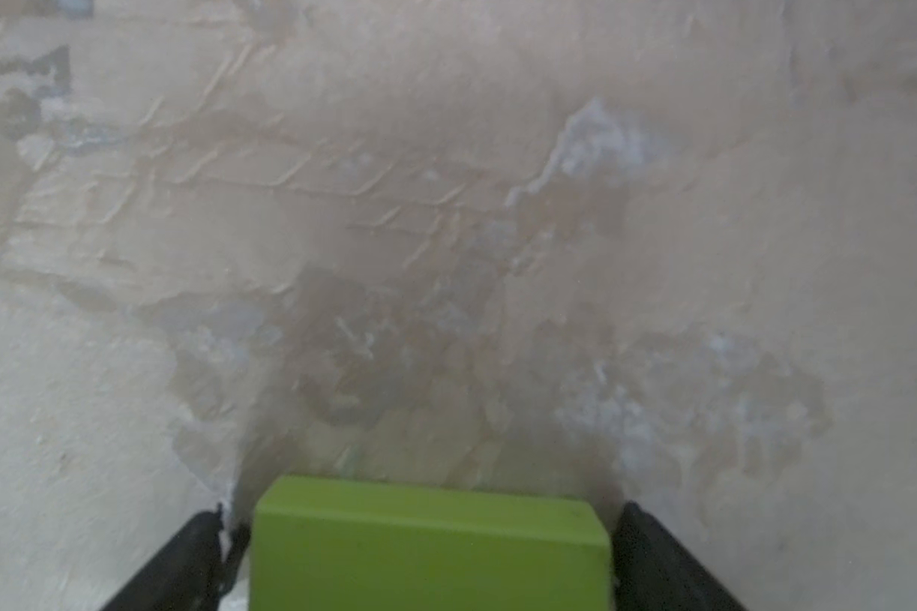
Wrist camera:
sideways offset the lime-green block vs gripper
In centimetres, please. -> right 0.2
